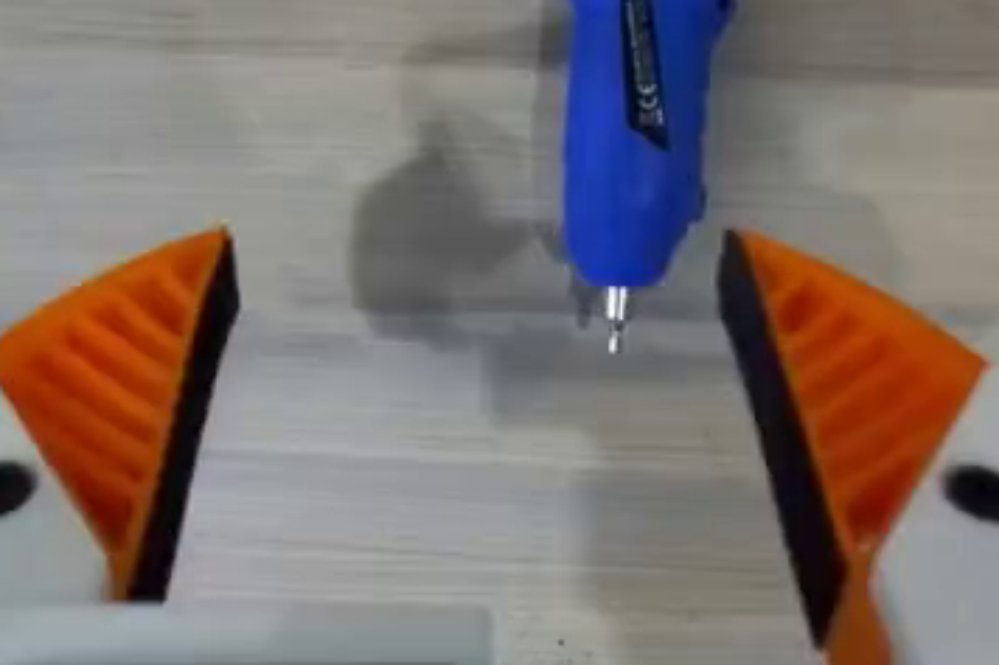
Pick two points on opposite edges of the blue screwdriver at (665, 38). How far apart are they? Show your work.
Actual size ≈ 4.6 cm
Endpoints: (575, 37), (718, 40)
Size in pixels = √((718 - 575)² + (40 - 37)²) = 143 px
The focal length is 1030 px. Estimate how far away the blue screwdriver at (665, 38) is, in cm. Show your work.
Depth = focal length × actual size / size in pixels = 1030 × 4.6 / 143 = 33.1 cm
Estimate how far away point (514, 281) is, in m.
0.38
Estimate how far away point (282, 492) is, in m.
0.39
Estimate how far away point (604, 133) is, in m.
0.33
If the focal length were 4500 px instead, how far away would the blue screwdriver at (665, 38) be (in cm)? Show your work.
Depth = focal length × actual size / size in pixels = 4500 × 4.6 / 143 = 144.8 cm
